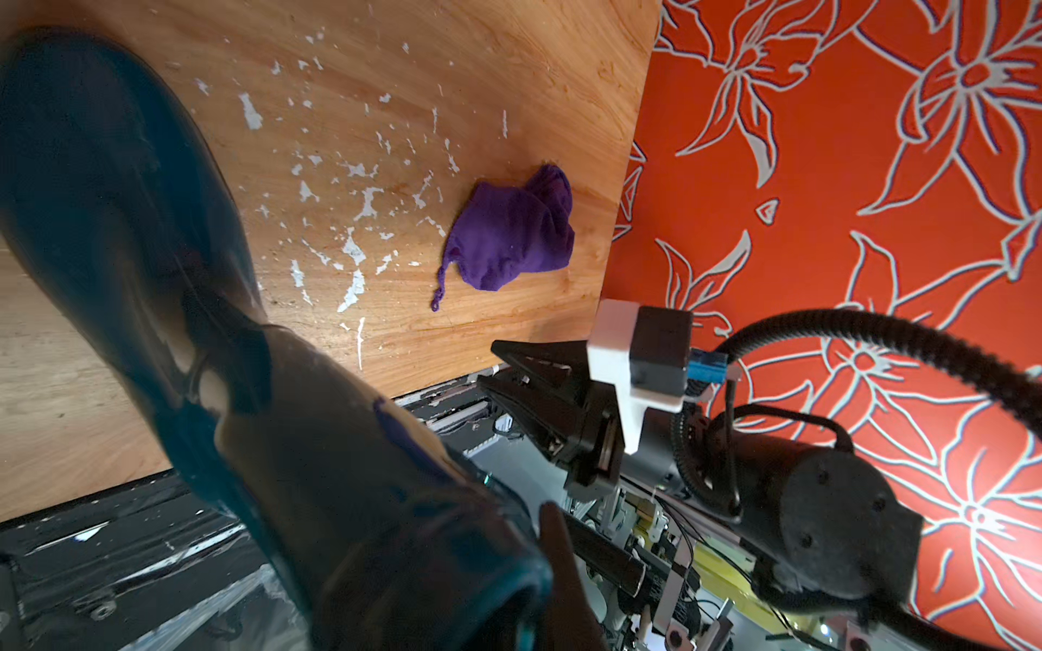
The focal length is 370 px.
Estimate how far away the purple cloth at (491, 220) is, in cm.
43.9
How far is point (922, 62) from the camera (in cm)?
54.0
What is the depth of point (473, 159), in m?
0.398
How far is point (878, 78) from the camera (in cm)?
56.7
